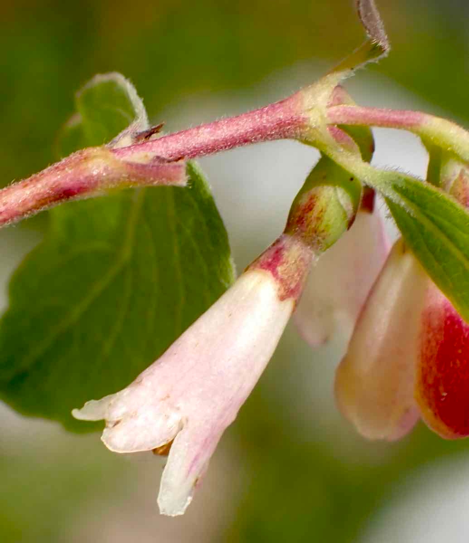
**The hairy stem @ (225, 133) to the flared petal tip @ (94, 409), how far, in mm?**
12 millimetres

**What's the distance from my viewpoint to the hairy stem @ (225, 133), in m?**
0.044 metres

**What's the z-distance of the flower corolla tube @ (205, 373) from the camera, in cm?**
4.5 centimetres

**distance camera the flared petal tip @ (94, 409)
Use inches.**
1.8 inches

